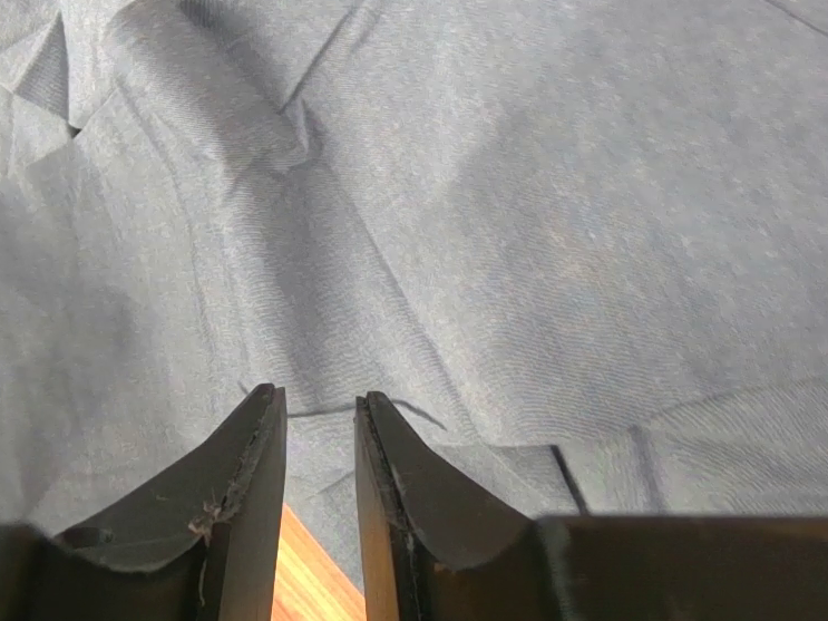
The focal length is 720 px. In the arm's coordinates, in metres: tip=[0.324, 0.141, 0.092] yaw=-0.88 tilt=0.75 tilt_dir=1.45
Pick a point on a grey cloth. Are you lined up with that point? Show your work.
Grey cloth: at (576, 178)
Where the gripper would land if lowered straight down: (445, 309)
Offset right in the picture ≈ 0.031 m
Offset up in the picture ≈ 0.039 m
Picture right, in the arm's axes = (cos(yaw), sin(yaw)) = (cos(-0.88), sin(-0.88)) = (0.637, -0.771)
Picture up, in the arm's axes = (-sin(yaw), cos(yaw)) = (0.771, 0.637)
Move = offset right · picture right + offset up · picture up = 0.031 · (0.637, -0.771) + 0.039 · (0.771, 0.637) = (0.050, 0.001) m
Goal = tip + move = (0.324, 0.141) + (0.050, 0.001) = (0.374, 0.142) m
Distance to move = √(0.050² + 0.001²) = 0.050 m
Lined up (within 0.02 m)? 0.050 ≥ 0.02, so no
